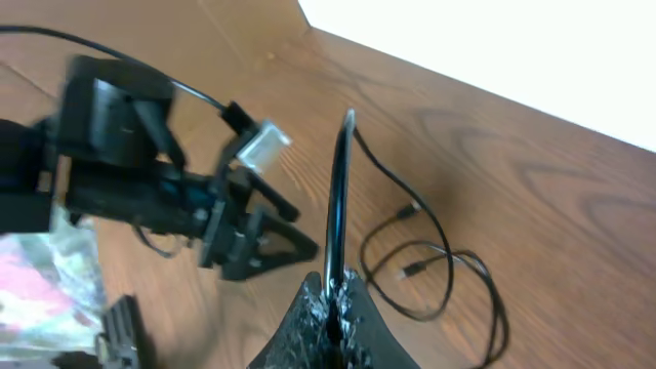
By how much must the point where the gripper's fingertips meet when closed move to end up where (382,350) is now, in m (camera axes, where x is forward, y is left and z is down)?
(-0.037, -0.010, -0.006)

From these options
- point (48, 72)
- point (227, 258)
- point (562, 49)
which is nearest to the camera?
point (227, 258)

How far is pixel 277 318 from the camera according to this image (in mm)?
510

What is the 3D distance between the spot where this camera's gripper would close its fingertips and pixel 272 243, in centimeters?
19.3

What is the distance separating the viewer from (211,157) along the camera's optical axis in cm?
80.4

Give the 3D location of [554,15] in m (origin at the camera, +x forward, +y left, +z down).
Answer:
(0.392, -0.273, -0.199)

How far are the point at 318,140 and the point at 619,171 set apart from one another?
47.5 centimetres

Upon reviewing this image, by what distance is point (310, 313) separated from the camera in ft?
0.239

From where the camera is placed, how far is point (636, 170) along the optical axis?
0.416 meters

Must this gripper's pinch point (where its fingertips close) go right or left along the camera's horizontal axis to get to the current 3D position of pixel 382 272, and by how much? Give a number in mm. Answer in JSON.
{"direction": "right", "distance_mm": 84}

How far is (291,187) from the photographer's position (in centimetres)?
64.2

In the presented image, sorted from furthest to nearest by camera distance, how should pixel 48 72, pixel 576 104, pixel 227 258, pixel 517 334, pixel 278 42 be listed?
pixel 278 42 > pixel 48 72 > pixel 576 104 > pixel 517 334 > pixel 227 258

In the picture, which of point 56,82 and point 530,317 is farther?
point 56,82

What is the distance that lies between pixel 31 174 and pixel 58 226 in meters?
0.828

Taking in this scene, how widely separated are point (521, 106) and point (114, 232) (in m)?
0.909

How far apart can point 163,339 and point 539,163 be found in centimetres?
66.9

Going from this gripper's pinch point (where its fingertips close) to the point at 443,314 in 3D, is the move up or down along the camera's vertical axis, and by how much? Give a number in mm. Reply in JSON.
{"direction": "down", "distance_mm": 131}

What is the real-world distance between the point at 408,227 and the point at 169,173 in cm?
34.9

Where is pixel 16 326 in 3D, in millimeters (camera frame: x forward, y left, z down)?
(953, 888, 414)

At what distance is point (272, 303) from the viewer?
527 mm

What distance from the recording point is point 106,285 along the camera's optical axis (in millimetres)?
715

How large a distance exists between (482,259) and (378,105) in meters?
0.359

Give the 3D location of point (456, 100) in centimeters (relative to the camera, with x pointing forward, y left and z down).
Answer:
(59.1, -23.5, -14.6)

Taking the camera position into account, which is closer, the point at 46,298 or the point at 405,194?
the point at 405,194

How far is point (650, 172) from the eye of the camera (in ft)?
1.341

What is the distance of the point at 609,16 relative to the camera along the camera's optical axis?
1.147 ft

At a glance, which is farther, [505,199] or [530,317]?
[505,199]
